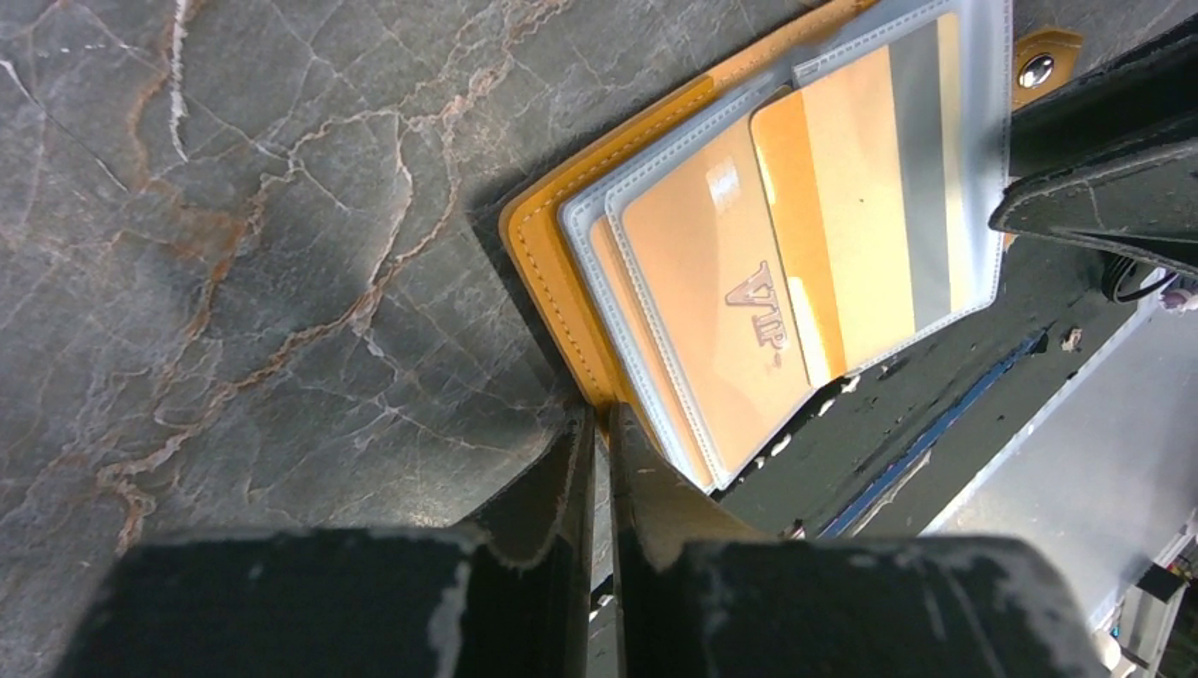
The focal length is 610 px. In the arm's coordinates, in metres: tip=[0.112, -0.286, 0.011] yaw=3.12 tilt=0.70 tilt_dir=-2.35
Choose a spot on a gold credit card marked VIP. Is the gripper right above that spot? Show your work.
Gold credit card marked VIP: at (721, 297)
Going straight down, the gripper lands at: (592, 410)
Error right in the image ≈ 0.027 m
Error up in the image ≈ 0.029 m
Image right, in the arm's axes = (cos(yaw), sin(yaw)) = (cos(3.12), sin(3.12)) = (-1.000, 0.022)
Image up, in the arm's axes = (-sin(yaw), cos(yaw)) = (-0.022, -1.000)
Move = error right × image right + error up × image up = 0.027 × (-1.000, 0.022) + 0.029 × (-0.022, -1.000) = (-0.028, -0.028) m
Target = tip + move = (0.112, -0.286) + (-0.028, -0.028) = (0.084, -0.314) m
Distance to move = √((-0.028)² + (-0.028)²) = 0.040 m
Lined up (within 0.02 m)? 0.040 ≥ 0.02, so no
